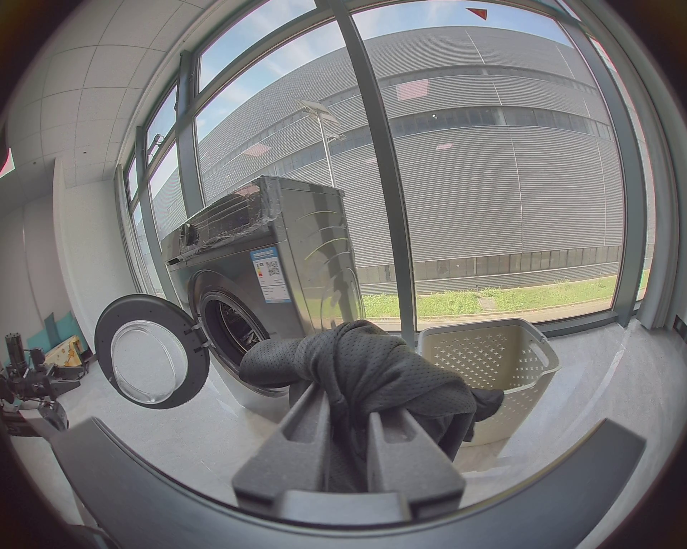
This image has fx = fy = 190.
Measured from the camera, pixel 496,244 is 711 mm away.
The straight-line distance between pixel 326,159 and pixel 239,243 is 730 mm.
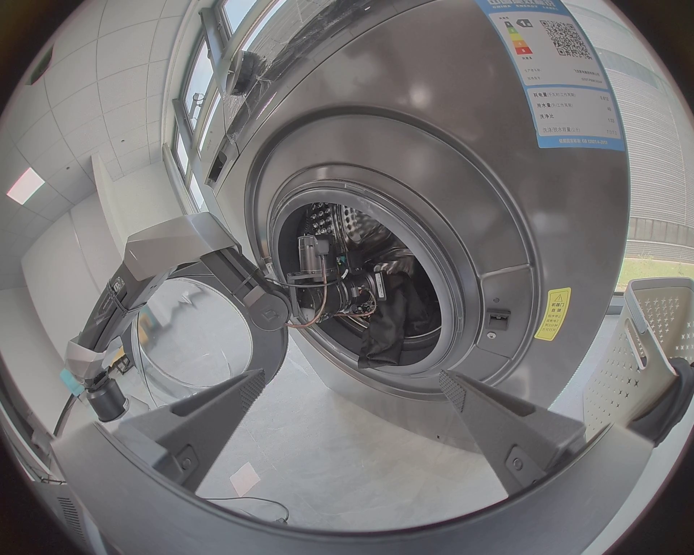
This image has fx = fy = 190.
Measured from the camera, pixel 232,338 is 374 mm away.
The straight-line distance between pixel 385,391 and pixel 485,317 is 285 mm.
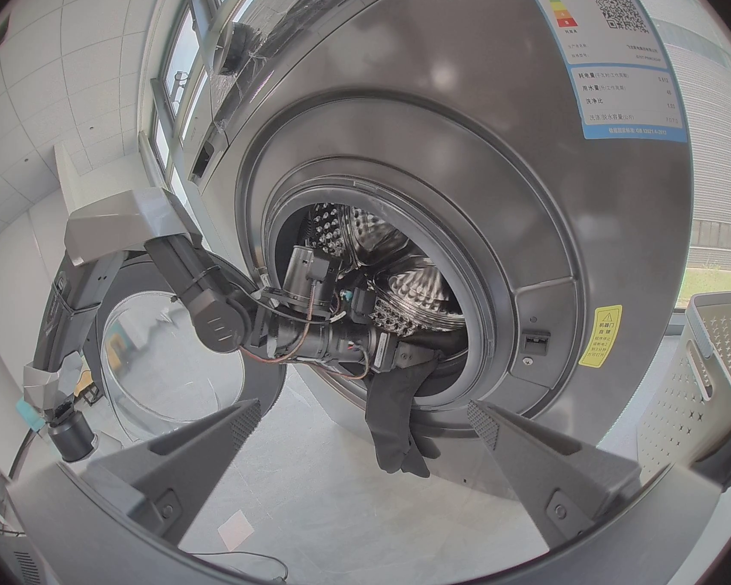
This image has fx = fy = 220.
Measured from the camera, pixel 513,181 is 103 mm away.
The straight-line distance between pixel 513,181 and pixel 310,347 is 231 mm.
